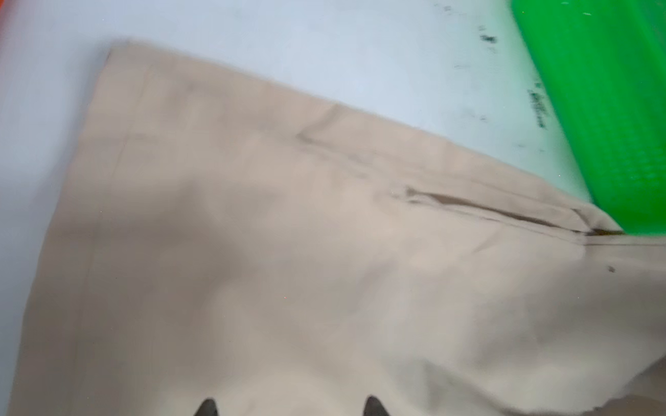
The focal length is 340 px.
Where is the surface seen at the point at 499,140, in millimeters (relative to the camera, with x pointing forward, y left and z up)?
(367, -160, 62)

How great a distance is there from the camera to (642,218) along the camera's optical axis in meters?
0.381

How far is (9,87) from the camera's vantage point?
155 millimetres

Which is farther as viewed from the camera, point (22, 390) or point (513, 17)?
point (513, 17)

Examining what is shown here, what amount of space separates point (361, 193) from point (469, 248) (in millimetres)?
90

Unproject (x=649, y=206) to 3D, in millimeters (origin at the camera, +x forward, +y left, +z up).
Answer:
(374, -300, 1)

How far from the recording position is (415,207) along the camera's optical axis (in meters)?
0.244

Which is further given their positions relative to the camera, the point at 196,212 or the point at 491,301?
the point at 491,301

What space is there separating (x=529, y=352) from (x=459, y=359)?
0.051m

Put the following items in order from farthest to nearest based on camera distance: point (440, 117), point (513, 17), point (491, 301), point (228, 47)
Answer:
point (513, 17), point (440, 117), point (491, 301), point (228, 47)

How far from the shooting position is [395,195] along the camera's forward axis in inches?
9.49

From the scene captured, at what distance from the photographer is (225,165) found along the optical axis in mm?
198

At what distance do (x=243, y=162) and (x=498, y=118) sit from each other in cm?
28.6

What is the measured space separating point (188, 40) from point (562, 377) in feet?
1.028

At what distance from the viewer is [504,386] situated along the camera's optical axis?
0.727ft

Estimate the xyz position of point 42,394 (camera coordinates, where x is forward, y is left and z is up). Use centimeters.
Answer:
(12.8, 12.1, -7.3)

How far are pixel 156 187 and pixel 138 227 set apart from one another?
23mm

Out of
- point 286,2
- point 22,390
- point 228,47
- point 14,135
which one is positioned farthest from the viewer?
point 286,2

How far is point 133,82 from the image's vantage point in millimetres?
188

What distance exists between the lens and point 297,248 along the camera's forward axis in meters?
0.199

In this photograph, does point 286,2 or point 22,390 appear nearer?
point 22,390

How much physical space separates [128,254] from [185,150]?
2.47 inches

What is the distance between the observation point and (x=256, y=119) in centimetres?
21.9
